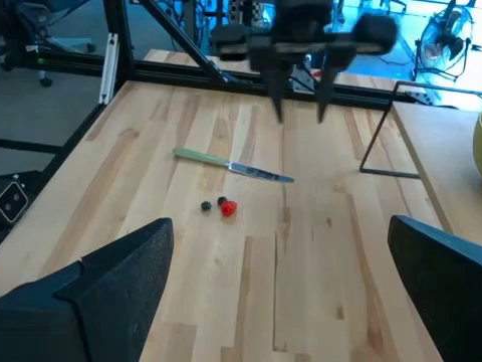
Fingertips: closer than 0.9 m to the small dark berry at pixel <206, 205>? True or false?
true
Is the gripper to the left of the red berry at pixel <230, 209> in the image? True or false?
false
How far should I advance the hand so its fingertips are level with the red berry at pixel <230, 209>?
35.1 cm
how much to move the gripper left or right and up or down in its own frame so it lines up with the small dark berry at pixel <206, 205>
left 9.1 cm and down 15.8 cm
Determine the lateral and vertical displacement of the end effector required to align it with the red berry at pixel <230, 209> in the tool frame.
left 5.3 cm and down 16.1 cm
